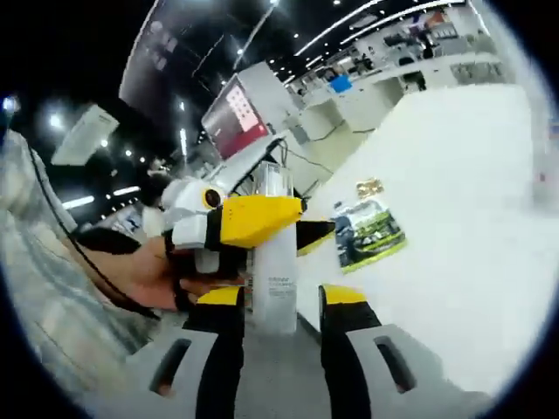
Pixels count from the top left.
measured depth of the spot at pixel (403, 293): 18 cm
closest to lens, the spot at pixel (393, 111) or the spot at pixel (348, 119): The spot at pixel (393, 111)
the spot at pixel (300, 223) depth from viewpoint: 14 cm
the spot at pixel (393, 111) to the spot at pixel (293, 350) straight line: 95 cm
the spot at pixel (311, 71) farther than the spot at pixel (293, 350) by: 431 cm
